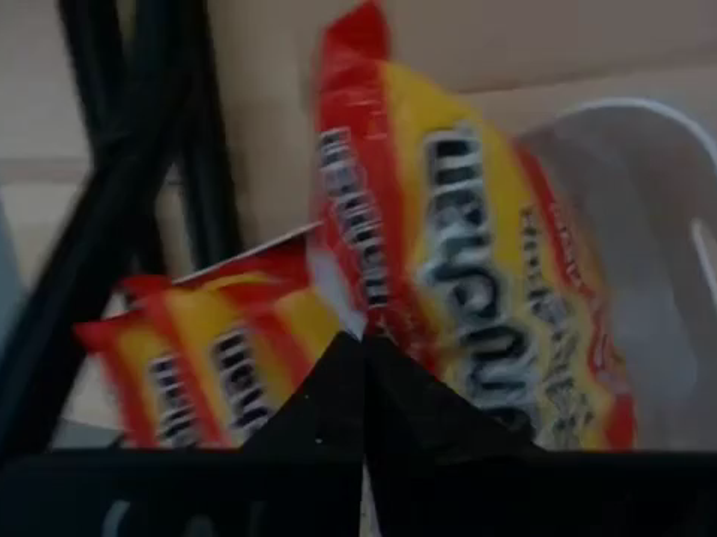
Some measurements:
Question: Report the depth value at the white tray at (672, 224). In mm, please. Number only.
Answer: 197

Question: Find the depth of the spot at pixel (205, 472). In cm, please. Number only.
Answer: 3.3

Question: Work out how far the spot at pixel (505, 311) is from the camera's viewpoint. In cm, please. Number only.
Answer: 11.3

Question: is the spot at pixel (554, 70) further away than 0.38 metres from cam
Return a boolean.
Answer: False

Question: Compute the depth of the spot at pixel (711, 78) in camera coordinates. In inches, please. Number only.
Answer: 7.1

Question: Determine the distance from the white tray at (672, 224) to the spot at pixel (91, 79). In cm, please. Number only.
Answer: 28.9

